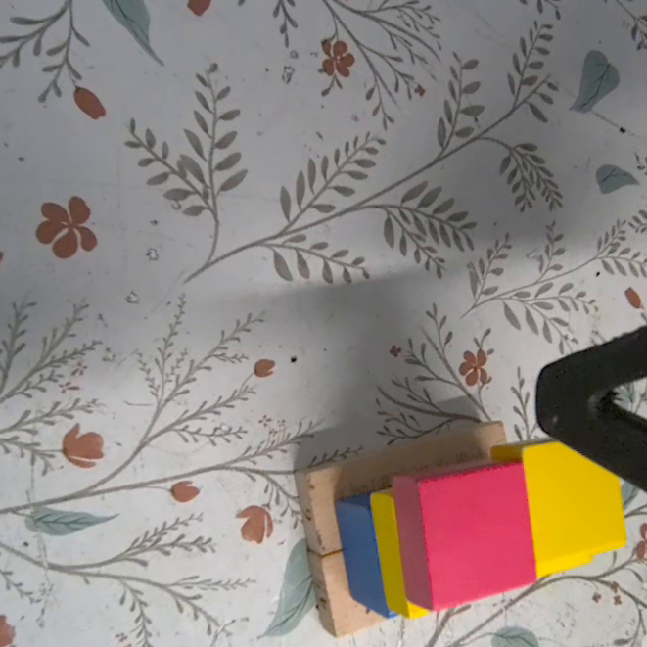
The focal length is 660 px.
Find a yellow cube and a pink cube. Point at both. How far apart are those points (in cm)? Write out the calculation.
Yellow cube: pixel (385, 495), depth ≈ 17.2 cm
Pink cube: pixel (463, 512), depth ≈ 15.7 cm
Gap in the image plane ≈ 1.9 cm
Depth gap = 17.2 - 15.7 = 1.5 cm
Total distance = √(gap in the image plane² + depth gap²) = √(1.9² + 1.5²) = 2.4 cm
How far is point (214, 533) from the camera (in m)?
0.207
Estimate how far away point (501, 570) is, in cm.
16.1
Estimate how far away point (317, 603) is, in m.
0.218
